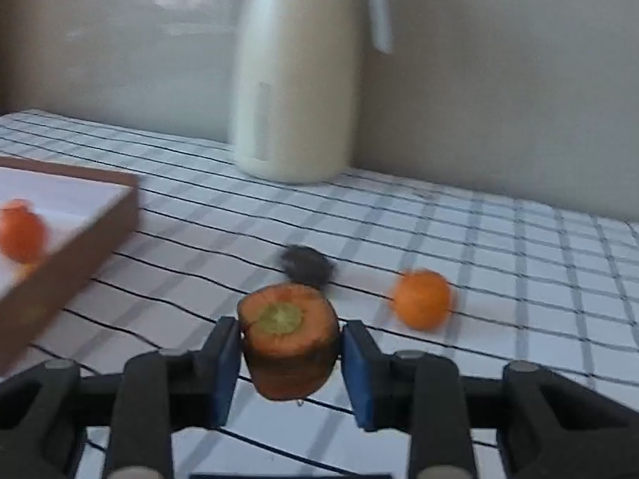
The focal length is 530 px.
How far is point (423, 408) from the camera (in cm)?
7.7
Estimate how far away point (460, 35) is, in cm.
54.9
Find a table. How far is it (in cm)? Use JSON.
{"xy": [622, 292], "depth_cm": 37.3}
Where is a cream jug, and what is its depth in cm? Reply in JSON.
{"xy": [298, 60], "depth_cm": 50.6}
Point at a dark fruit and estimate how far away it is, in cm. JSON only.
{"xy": [306, 262], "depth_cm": 35.3}
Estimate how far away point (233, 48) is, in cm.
65.7
